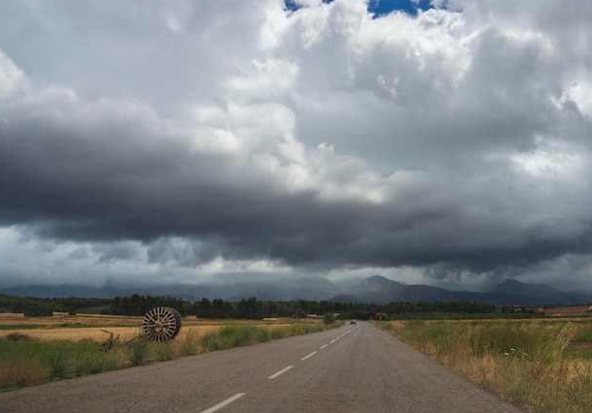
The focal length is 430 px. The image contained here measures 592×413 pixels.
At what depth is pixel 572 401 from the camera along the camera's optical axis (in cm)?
747

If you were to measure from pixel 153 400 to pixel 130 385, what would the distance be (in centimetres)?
272

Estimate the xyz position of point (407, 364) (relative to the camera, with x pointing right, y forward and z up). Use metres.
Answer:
(4.26, 16.38, -6.04)

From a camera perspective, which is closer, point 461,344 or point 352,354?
point 461,344

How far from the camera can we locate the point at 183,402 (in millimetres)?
8182

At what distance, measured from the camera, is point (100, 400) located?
8.52 m

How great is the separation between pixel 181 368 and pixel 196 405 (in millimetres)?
7249

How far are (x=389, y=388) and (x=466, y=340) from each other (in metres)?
9.07

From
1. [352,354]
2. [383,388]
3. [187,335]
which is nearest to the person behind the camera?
[383,388]

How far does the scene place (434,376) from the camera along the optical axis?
493 inches

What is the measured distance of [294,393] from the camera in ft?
30.9

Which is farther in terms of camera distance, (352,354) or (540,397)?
(352,354)

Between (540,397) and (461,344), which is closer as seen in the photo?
(540,397)

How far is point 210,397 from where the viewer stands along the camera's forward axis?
8.69 metres

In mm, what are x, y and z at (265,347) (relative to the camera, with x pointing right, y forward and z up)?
(-1848, 26494, -8733)

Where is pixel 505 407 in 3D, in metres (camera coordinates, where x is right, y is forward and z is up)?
(3.90, 7.98, -3.75)

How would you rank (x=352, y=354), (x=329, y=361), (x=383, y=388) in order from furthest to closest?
(x=352, y=354)
(x=329, y=361)
(x=383, y=388)

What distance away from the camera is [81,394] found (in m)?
9.49

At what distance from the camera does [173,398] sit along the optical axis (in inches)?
340

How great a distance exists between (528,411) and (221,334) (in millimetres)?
24309

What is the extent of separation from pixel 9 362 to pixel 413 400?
11.5 meters

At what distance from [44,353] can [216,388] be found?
12.6 metres

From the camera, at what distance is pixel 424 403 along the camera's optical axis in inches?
325
